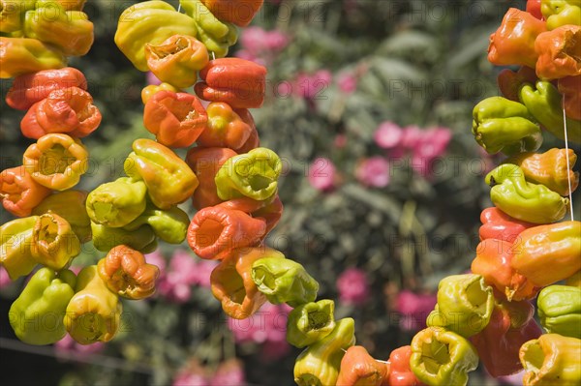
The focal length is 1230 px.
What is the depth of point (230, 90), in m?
1.24
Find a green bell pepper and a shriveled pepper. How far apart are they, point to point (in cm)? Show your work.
Green bell pepper: at (43, 307), depth ≈ 119.9 cm
Shriveled pepper: at (42, 86), depth ≈ 125.2 cm
Offset across the image ≈ 22.1 cm
Depth offset = 125.2 - 119.9 = 5.3 cm
Straight-line distance = √(offset across the image² + depth offset²) = √(22.1² + 5.3²) = 22.7 cm
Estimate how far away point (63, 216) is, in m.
1.22
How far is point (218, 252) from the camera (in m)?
1.17
